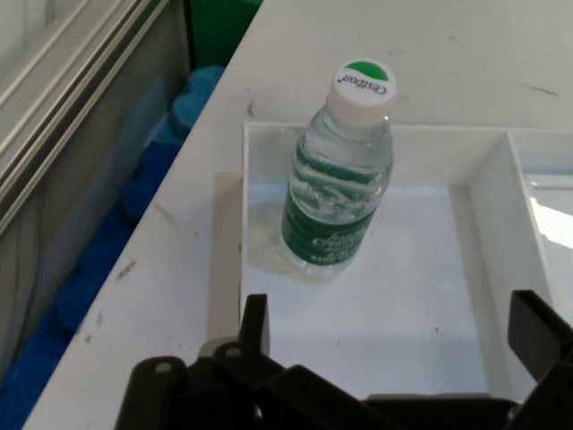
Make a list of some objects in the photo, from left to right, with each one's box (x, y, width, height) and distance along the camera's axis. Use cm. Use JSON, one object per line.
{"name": "green plastic object", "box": [190, 0, 72, 67], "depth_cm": 79.0}
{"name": "white plastic tray", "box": [241, 123, 332, 277], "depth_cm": 41.2}
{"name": "clear plastic water bottle", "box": [280, 59, 116, 221], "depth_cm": 29.6}

